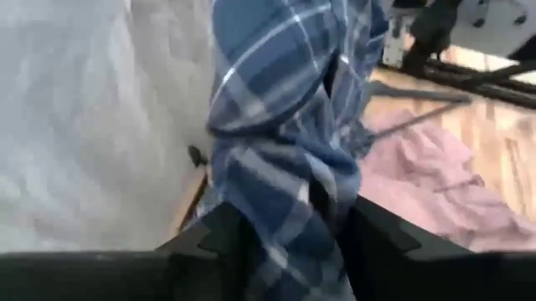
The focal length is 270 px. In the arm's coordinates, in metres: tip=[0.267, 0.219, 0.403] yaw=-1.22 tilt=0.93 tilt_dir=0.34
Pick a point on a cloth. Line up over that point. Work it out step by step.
Cloth: pixel (287, 130)
Going straight down, the gripper lands at: (295, 200)
Offset right in the image ≈ -0.006 m
Offset up in the image ≈ 0.007 m
Image right, in the arm's axes = (cos(yaw), sin(yaw)) = (cos(-1.22), sin(-1.22)) = (0.344, -0.939)
Image up, in the arm's axes = (-sin(yaw), cos(yaw)) = (0.939, 0.344)
Move = offset right × image right + offset up × image up = -0.006 × (0.344, -0.939) + 0.007 × (0.939, 0.344) = (0.005, 0.008) m
Goal = tip + move = (0.267, 0.219) + (0.005, 0.008) = (0.272, 0.227) m
Distance to move = √(0.005² + 0.008²) = 0.009 m
Lined up before the move (within 0.02 m)? 0.009 < 0.02, so yes
